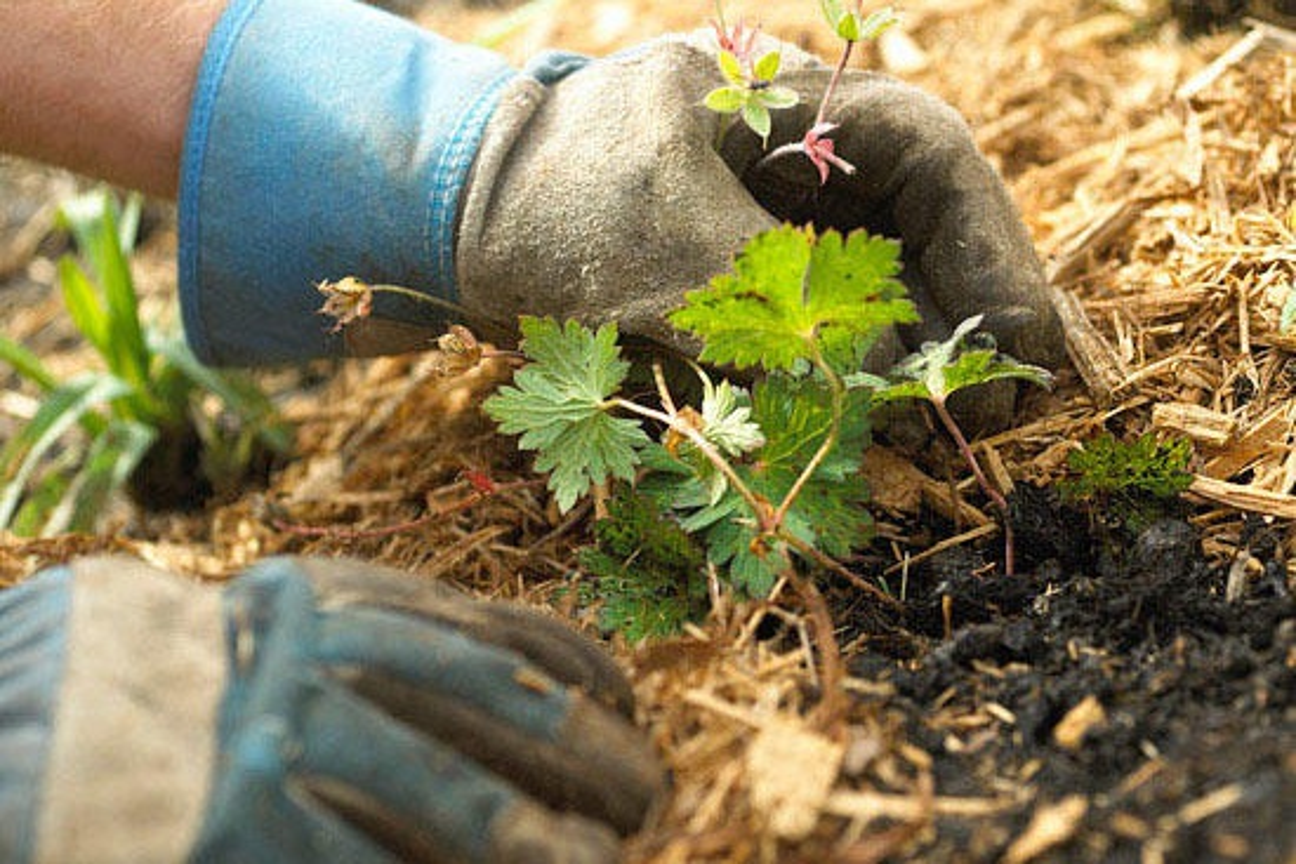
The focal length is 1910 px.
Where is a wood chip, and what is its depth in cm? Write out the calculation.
Position in the image: (790, 775)
Endpoints: (788, 839), (795, 721)
Span in pixels = sqrt((795 - 788)^2 + (839 - 721)^2) = 118 px
Actual span ≈ 2.3 cm
Depth = focal length * actual span / span in pixels = 1910 * 2.3 / 118 = 37.2 cm
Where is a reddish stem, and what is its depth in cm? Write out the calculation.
Position in the image: (399, 526)
Endpoints: (276, 530), (538, 481)
Span in pixels = sqrt((538 - 276)^2 + (530 - 481)^2) = 267 px
Actual span ≈ 7.1 cm
Depth = focal length * actual span / span in pixels = 1910 * 7.1 / 267 = 50.8 cm
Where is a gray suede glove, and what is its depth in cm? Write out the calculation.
Position in the image: (689, 205)
Endpoints: (472, 177), (1019, 220)
Span in pixels = sqrt((1019 - 472)^2 + (220 - 177)^2) = 549 px
Actual span ≈ 13.9 cm
Depth = focal length * actual span / span in pixels = 1910 * 13.9 / 549 = 48.4 cm
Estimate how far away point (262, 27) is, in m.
0.512
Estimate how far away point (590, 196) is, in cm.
47.3
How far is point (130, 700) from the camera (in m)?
0.352
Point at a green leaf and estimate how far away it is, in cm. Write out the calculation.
Position in the image: (797, 300)
Endpoints: (677, 326), (898, 269)
Span in pixels = sqrt((898 - 677)^2 + (326 - 269)^2) = 228 px
Actual span ≈ 5.0 cm
Depth = focal length * actual span / span in pixels = 1910 * 5.0 / 228 = 41.9 cm
